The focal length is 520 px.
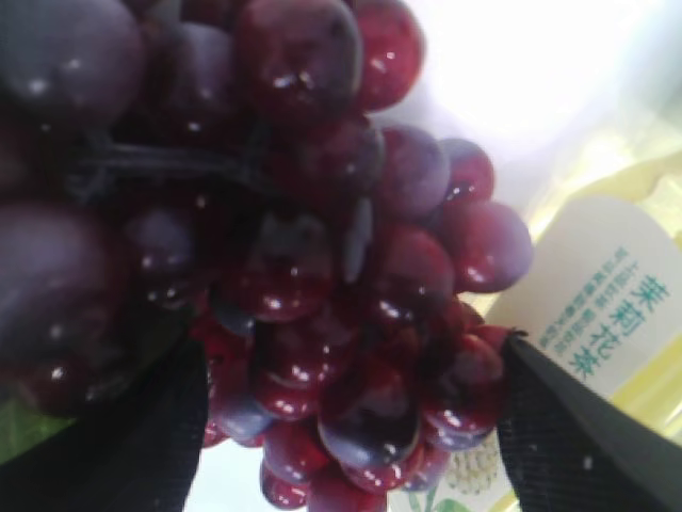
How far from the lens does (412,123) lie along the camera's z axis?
13.1 cm

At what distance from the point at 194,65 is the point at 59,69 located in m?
0.020

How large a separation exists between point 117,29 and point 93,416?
2.27 inches

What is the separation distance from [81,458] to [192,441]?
0.038 metres

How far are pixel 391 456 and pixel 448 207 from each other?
5.0cm

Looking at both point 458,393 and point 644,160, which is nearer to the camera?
point 458,393

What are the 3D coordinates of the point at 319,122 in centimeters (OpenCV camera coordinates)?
(-0.4, -1.8, 8.2)

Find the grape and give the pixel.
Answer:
(298,267)

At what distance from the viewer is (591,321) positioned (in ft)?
0.413

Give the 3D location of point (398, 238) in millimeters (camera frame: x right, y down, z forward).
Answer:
(10, 0, 92)

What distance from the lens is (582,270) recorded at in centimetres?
13.1

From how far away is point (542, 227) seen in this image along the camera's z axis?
0.486 feet

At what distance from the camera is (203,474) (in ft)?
0.638

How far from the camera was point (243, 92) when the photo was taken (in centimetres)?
8.1

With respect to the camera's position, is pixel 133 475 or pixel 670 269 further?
pixel 670 269

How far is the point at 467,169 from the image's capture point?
0.116 metres

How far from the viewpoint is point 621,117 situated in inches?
5.55

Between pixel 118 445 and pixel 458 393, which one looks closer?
pixel 118 445
